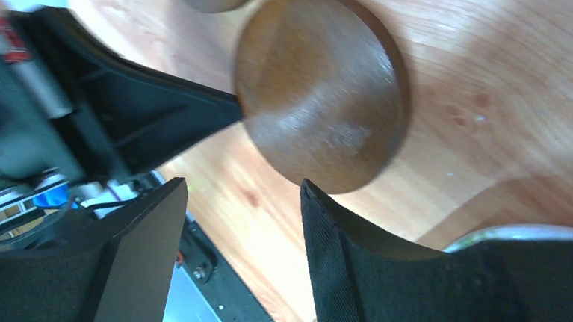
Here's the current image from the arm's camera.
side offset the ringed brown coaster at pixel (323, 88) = right 4 cm
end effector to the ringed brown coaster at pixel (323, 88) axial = 4 cm
